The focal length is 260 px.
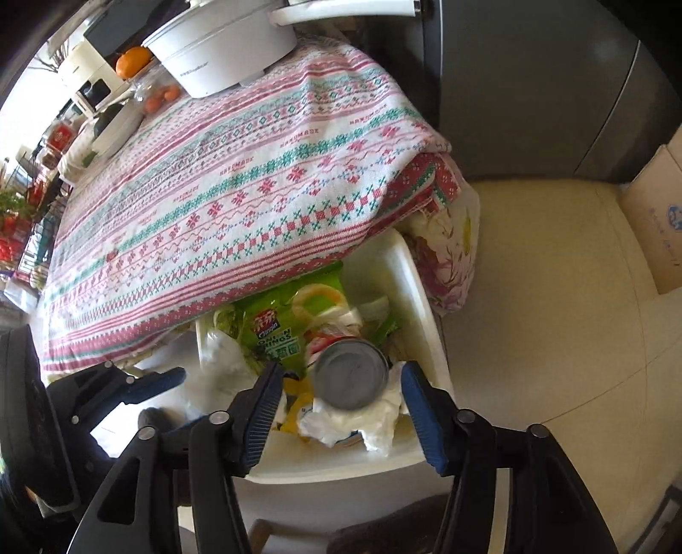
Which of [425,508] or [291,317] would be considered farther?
[425,508]

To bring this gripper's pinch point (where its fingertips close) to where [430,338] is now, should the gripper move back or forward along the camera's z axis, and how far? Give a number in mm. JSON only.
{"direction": "forward", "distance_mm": 70}

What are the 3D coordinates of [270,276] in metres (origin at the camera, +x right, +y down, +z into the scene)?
(-0.057, -0.018, 0.199)

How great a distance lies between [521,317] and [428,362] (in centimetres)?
33.9

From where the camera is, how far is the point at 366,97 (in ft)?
0.69

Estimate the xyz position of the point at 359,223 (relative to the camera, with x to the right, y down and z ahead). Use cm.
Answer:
(1.2, -5.3, 17.7)

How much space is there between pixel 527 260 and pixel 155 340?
2.087ft

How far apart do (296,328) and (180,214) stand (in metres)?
0.17

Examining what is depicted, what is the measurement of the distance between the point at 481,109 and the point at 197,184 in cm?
41.1

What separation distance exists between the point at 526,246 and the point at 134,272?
2.168 feet

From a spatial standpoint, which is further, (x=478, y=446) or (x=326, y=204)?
(x=326, y=204)

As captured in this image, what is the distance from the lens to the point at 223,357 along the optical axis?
22.8cm

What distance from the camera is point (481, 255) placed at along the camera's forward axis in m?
0.46

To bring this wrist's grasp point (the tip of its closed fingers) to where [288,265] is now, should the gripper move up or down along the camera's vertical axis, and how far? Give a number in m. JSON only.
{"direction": "up", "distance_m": 0.062}

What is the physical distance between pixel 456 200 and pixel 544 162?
1.357ft

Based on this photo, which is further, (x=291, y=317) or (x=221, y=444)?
(x=291, y=317)

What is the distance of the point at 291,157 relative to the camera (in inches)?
8.06

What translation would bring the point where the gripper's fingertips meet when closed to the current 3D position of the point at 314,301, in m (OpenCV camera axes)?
(-0.029, -0.034, 0.133)

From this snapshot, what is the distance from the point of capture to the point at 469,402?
1.321ft

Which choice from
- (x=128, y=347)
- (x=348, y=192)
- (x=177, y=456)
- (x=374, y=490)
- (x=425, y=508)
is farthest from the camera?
(x=374, y=490)

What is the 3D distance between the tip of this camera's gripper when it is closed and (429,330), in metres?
0.10

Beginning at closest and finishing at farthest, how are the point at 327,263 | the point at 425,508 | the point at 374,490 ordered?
1. the point at 327,263
2. the point at 425,508
3. the point at 374,490

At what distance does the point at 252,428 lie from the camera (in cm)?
7.7

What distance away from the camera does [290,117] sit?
227 mm

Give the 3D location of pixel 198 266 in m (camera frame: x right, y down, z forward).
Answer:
(-0.122, -0.028, 0.197)

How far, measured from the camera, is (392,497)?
385mm

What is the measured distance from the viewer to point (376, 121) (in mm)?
185
